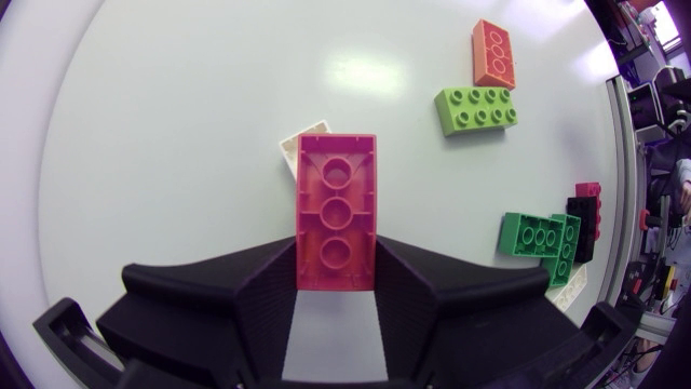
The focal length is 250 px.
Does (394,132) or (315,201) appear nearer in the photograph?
(315,201)

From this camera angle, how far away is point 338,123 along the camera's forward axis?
0.166m

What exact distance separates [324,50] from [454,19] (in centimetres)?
12.9

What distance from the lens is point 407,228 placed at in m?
0.160

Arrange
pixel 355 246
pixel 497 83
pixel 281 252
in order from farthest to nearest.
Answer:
pixel 497 83
pixel 355 246
pixel 281 252

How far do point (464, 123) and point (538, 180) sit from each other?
10.3 cm

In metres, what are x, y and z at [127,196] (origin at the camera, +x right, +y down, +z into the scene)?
(-0.186, 0.018, 0.164)

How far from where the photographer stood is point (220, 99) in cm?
16.9

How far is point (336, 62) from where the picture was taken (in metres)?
0.171

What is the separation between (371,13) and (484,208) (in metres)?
0.183

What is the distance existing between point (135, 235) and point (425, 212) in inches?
9.50

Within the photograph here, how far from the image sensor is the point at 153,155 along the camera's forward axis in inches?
6.55

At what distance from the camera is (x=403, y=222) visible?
160mm

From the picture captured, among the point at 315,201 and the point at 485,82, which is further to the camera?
the point at 485,82

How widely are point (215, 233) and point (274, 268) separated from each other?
0.117 m

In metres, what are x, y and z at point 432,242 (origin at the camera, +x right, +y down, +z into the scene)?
(0.069, 0.047, 0.158)

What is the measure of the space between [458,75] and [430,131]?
0.059m

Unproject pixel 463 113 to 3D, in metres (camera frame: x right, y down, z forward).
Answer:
(0.088, -0.042, 0.146)

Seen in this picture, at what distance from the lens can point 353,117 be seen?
0.547 ft

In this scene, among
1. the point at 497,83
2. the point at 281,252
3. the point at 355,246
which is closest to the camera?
the point at 281,252

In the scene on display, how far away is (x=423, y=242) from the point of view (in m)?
0.159

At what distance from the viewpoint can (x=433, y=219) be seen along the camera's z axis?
0.160 meters
